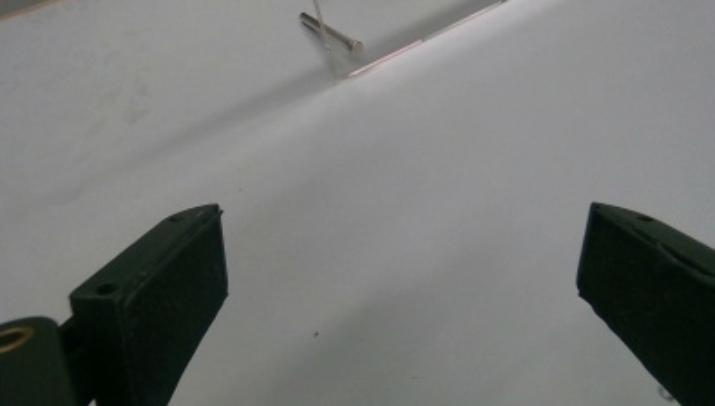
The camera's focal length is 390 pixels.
1. camera to the surface at (549, 29) distance pls
Use inches.
About 8.8 inches
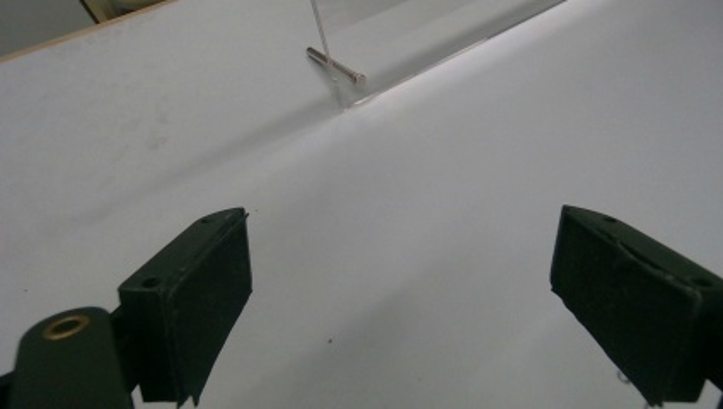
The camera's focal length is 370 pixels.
2. camera to the surface at (508, 345) distance pls
Use inches.
About 5.5 inches
